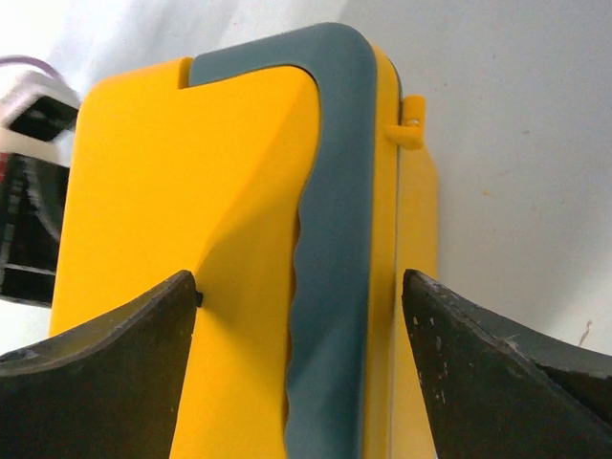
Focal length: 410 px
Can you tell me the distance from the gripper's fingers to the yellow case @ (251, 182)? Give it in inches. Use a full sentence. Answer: The Euclidean distance from the gripper fingertips to the yellow case @ (251, 182) is 1.5in.
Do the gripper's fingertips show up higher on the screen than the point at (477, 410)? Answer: Yes.
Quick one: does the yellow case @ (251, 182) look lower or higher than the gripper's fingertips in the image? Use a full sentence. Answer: In the image, the yellow case @ (251, 182) appears higher than the gripper's fingertips.
